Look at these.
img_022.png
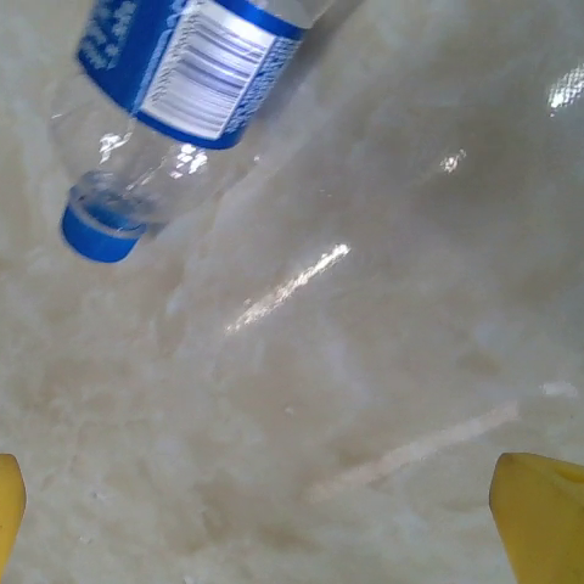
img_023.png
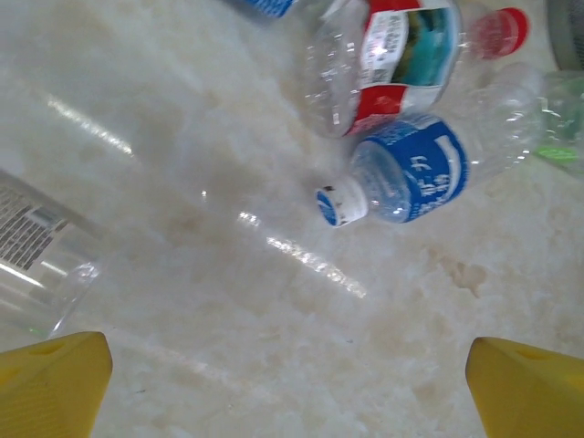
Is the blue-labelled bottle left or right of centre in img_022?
left

